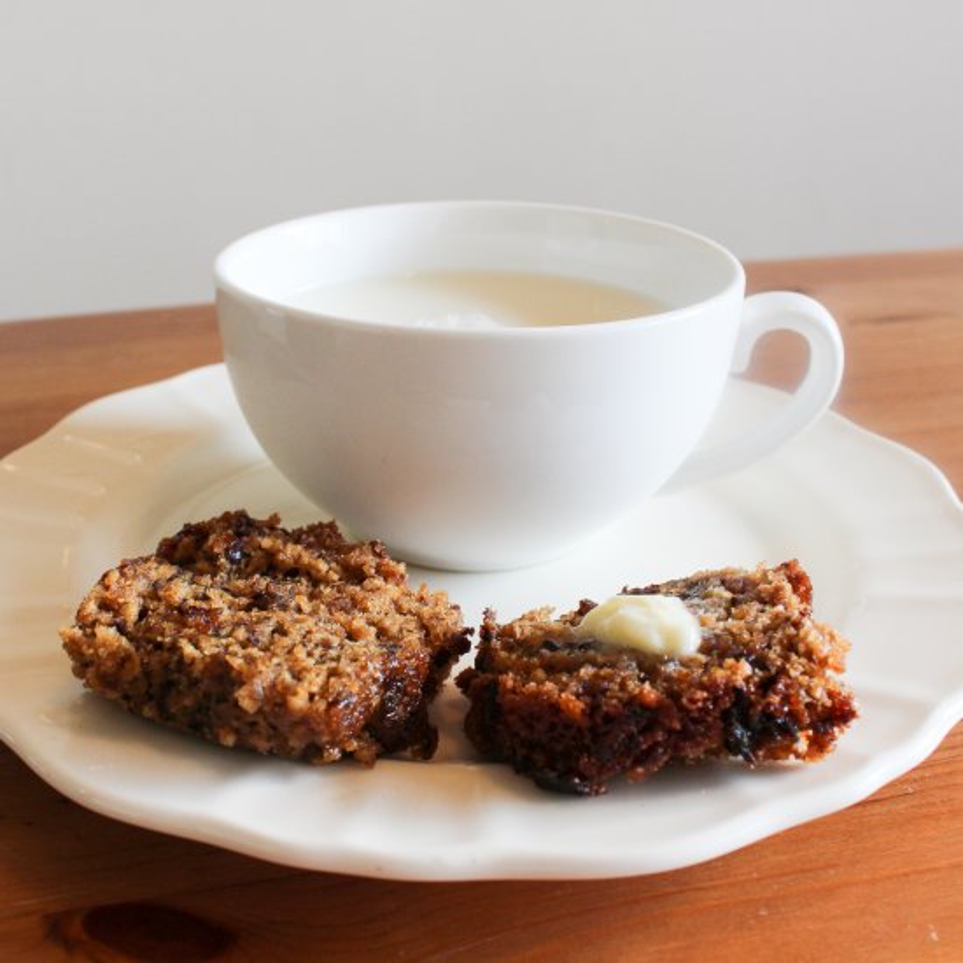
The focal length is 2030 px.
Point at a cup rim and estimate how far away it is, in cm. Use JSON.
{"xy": [487, 331], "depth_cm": 35.5}
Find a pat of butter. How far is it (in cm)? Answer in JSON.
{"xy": [643, 625], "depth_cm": 32.7}
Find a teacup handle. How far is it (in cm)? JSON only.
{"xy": [801, 400], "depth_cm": 41.0}
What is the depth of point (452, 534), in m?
0.383
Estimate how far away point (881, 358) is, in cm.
53.3
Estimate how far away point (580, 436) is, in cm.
37.0
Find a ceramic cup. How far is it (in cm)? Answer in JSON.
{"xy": [499, 391], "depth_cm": 36.0}
